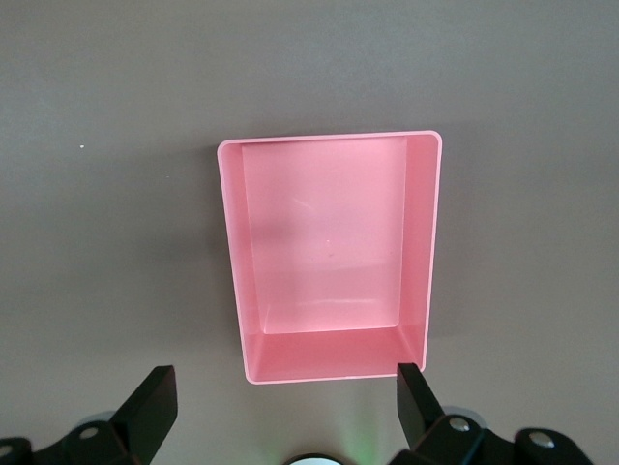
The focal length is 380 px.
vertical distance from gripper axis to the pink bin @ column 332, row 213 (end-effector frame)? Round it. Use a full sentence. Relative to where the jaws point in the wrist view, the pink bin is 5 centimetres up.
Along the approach direction, how far is the pink bin past the fingertips? Round it. Use a full sentence. Measured along the approach axis, the fingertips are short of the pink bin by 37 centimetres.
The pink bin is on the left or the right of the end effector? Tell me briefly. The pink bin lies to the gripper's right.
